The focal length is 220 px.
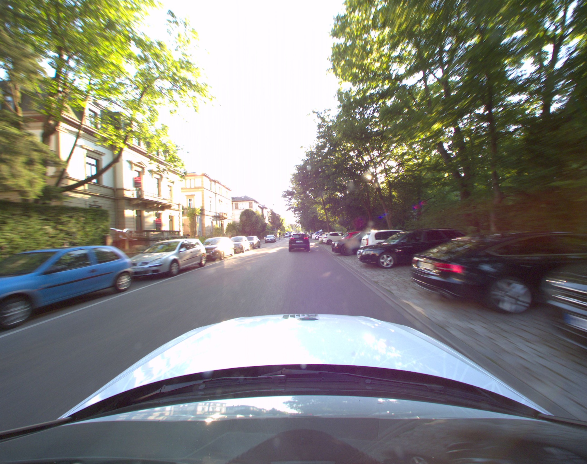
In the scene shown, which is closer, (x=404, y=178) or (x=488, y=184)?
(x=488, y=184)

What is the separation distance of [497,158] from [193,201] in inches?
1600

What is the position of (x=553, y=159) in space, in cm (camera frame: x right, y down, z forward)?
(758, -208, 650)

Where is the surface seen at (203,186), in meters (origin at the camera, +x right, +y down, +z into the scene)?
(-16.73, -7.85, 39.18)

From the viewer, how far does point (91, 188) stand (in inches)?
714

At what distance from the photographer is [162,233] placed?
22973mm

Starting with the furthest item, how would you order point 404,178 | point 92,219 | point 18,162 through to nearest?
point 404,178, point 92,219, point 18,162

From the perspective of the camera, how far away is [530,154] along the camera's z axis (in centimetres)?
651

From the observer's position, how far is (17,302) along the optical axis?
13.3ft

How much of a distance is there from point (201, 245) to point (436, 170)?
12.9 m

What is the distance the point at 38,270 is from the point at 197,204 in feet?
123

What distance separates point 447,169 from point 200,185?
123 feet

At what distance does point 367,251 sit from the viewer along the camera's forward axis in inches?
350

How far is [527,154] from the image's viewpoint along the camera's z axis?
6965 mm

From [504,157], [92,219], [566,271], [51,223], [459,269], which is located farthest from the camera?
[92,219]

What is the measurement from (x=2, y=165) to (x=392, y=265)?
15055mm

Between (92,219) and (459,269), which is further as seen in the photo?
(92,219)

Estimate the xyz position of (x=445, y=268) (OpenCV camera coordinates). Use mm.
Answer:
(2682, 682, 3983)

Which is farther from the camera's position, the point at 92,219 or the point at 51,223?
the point at 92,219

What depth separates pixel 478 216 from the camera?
42.2ft

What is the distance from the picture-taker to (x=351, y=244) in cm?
1403

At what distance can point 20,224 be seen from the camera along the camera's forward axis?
872cm

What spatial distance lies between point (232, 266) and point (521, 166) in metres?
10.7
